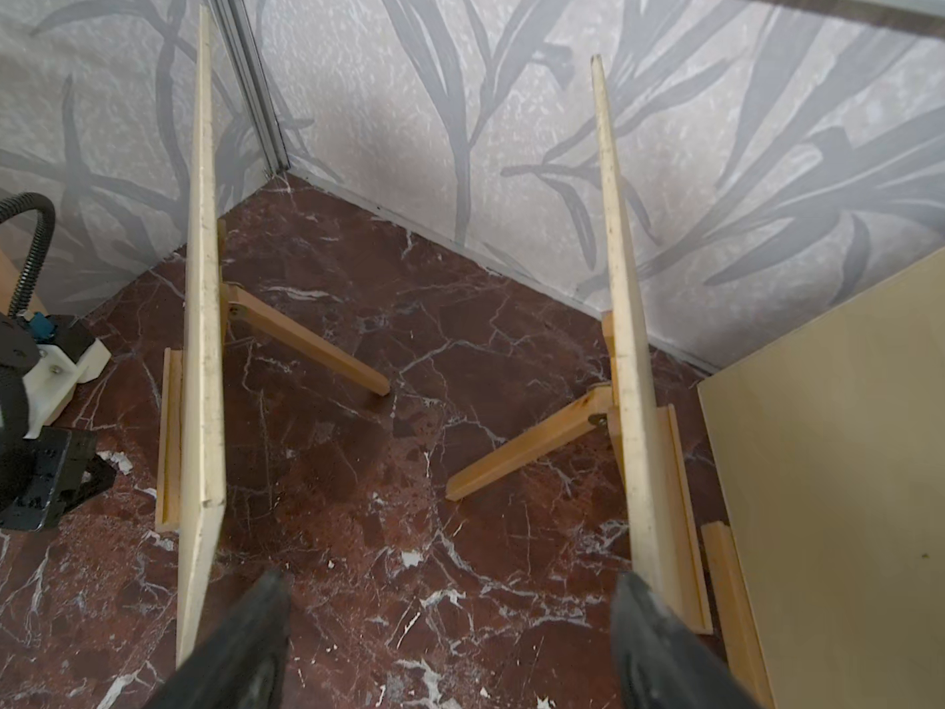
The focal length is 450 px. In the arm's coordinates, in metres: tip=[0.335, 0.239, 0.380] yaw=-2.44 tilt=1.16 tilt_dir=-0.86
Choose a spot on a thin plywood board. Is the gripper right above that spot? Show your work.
Thin plywood board: at (907, 428)
Where the gripper would land: (455, 697)
Gap right in the picture ≈ 0.319 m
Gap up in the picture ≈ 0.135 m
Picture right, in the arm's axes = (cos(yaw), sin(yaw)) = (cos(-2.44), sin(-2.44)) = (-0.764, -0.645)
Picture up, in the arm's axes = (-sin(yaw), cos(yaw)) = (0.645, -0.764)
Move = gap right * picture right + gap up * picture up = 0.319 * (-0.764, -0.645) + 0.135 * (0.645, -0.764) = (-0.157, -0.309) m
Goal = tip + move = (0.335, 0.239) + (-0.157, -0.309) = (0.178, -0.070) m
Distance to move = sqrt((-0.157)^2 + (-0.309)^2) = 0.347 m
Lined up (within 0.02 m)? 0.347 >= 0.02, so no
